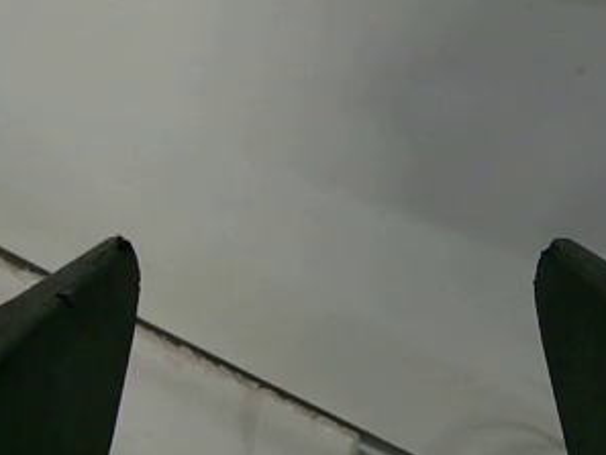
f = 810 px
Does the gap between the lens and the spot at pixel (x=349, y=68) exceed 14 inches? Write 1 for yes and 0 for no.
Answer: 0
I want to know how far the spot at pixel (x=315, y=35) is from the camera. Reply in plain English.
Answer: About 9.2 inches from the camera.
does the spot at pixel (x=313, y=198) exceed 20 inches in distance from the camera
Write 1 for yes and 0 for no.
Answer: 0
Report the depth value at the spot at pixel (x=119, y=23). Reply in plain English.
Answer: 10.8 inches.
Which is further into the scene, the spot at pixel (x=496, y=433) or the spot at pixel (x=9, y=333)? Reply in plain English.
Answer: The farther one is the spot at pixel (x=496, y=433).
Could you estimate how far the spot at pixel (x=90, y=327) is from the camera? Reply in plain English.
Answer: The spot at pixel (x=90, y=327) sits about 4.9 inches away.
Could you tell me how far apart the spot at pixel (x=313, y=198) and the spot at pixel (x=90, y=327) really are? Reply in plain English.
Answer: About 5.9 inches.
